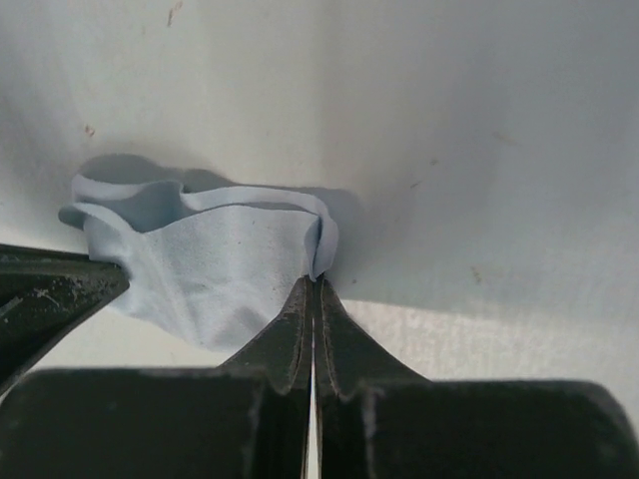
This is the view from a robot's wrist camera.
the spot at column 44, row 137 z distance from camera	168 mm
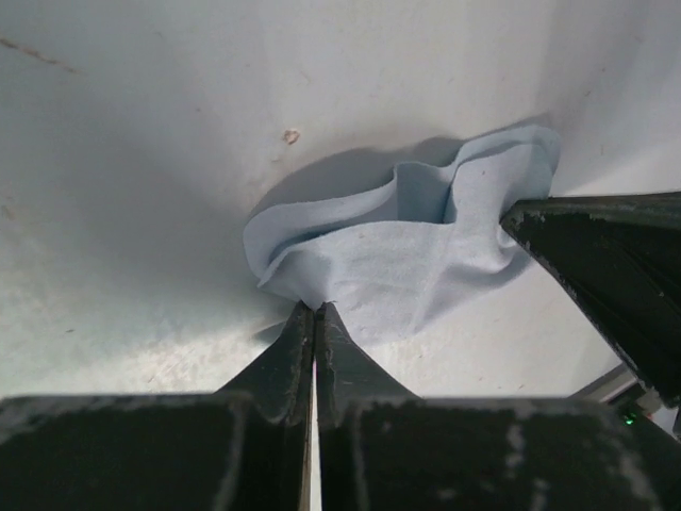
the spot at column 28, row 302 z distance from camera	104 mm
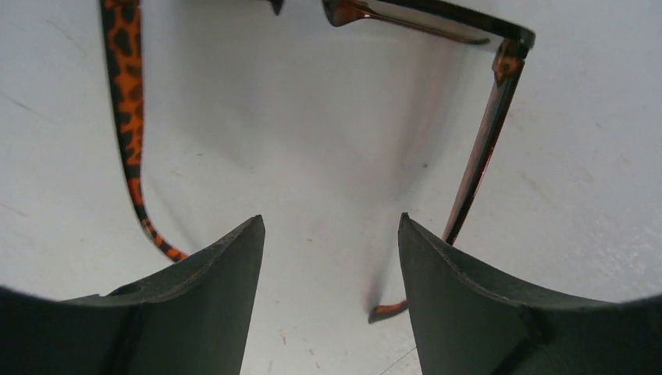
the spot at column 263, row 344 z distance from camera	212 mm
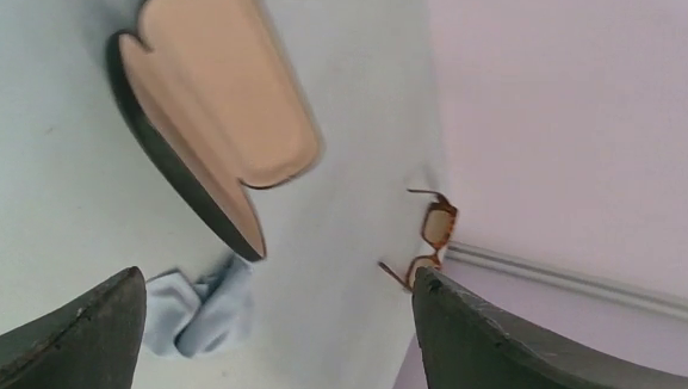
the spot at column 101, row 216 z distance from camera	249 mm
